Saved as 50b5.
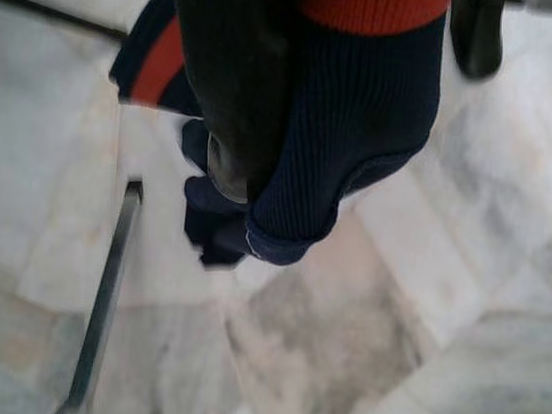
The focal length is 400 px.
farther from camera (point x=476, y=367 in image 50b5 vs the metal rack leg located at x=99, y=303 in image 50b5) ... Point x=476, y=367 in image 50b5.
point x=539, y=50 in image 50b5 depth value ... 24.0 in.
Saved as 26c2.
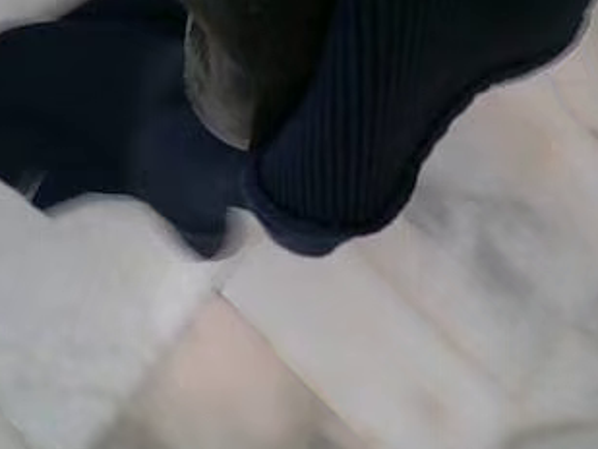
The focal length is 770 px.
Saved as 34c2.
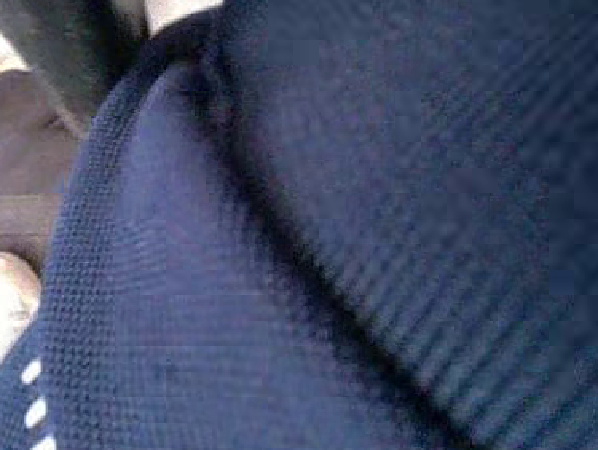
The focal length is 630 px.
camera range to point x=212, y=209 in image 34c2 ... 2.4 in.
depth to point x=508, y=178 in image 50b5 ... 25.2 in.
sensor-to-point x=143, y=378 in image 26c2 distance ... 26.5 in.
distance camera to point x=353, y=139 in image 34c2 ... 2.2 in.
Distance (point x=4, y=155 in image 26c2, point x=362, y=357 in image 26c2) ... 13.3 in.
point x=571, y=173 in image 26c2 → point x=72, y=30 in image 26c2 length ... 16.4 in.
